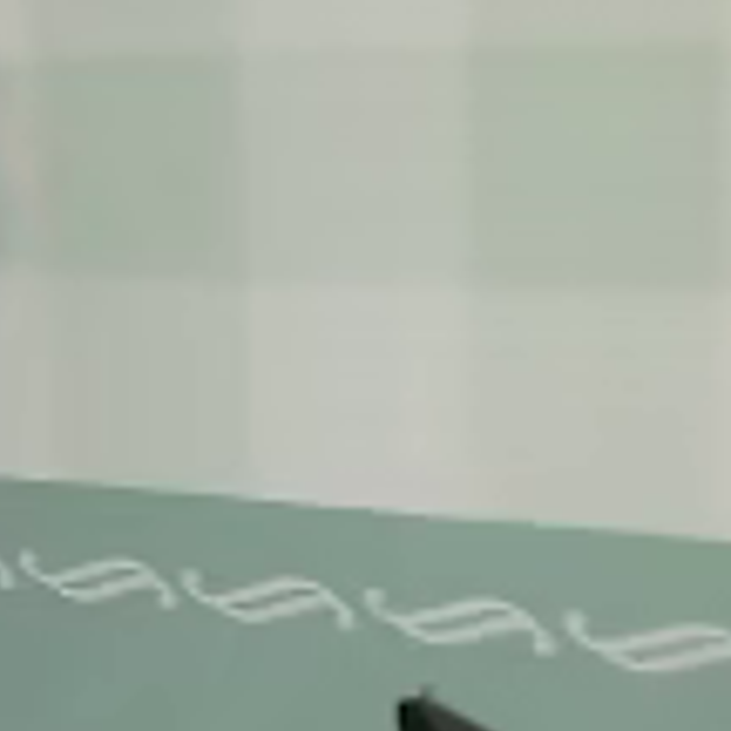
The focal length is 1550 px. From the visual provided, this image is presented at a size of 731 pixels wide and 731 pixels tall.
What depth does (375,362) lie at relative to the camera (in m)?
0.279

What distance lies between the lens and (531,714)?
0.905 ft

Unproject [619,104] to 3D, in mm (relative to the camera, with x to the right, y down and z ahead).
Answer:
(40, -42, 264)

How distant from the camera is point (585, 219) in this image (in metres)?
0.267

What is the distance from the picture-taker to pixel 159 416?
0.292 meters

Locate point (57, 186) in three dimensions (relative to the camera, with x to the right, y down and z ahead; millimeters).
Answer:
(-58, -34, 292)

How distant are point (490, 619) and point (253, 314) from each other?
0.225 ft

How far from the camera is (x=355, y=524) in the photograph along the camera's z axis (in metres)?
0.283

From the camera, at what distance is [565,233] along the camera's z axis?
0.268 metres

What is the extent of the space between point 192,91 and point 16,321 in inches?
2.23

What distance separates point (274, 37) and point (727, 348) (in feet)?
0.306

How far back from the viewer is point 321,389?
0.282m

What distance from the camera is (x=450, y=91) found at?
0.888 feet

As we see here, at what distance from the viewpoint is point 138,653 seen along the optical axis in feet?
0.973

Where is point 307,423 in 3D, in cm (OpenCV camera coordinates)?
(-1.0, 1.0, 28.4)

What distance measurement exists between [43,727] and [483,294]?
12.3cm

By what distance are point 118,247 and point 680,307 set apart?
0.330 ft
